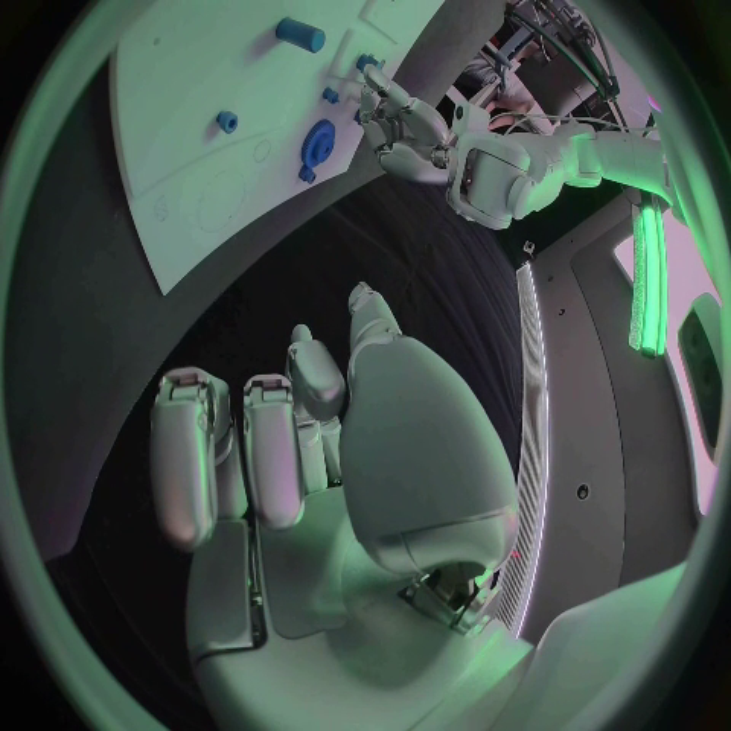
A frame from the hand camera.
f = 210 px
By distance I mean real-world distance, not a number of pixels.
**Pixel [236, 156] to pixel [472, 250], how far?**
About 196.9 cm

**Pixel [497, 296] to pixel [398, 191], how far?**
About 120.6 cm

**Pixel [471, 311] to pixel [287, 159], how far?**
About 130.9 cm

